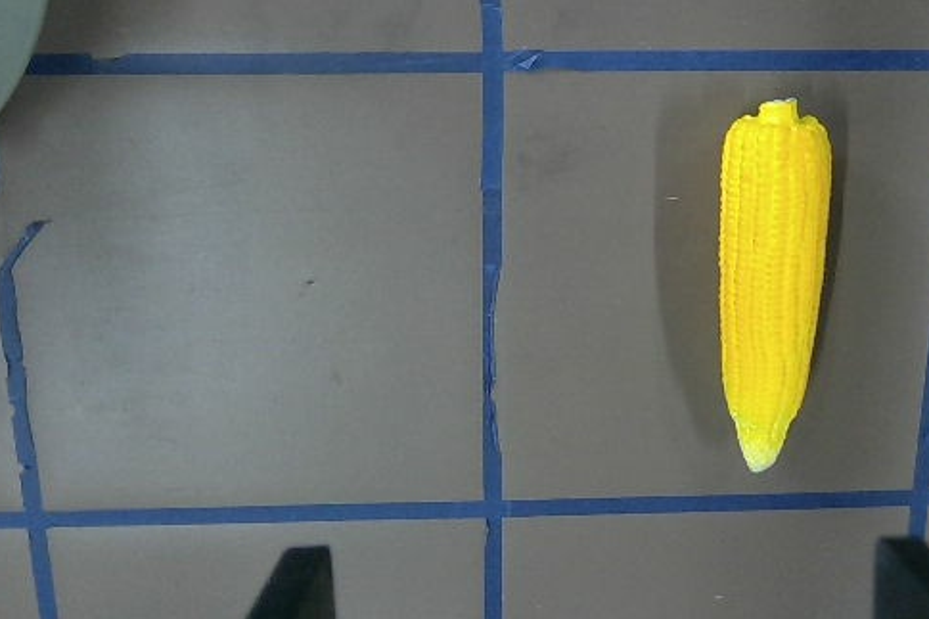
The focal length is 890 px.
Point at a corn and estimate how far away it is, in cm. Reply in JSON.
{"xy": [778, 152], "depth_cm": 40.3}
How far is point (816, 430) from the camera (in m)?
0.483
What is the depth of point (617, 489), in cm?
48.5
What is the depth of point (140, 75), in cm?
42.4
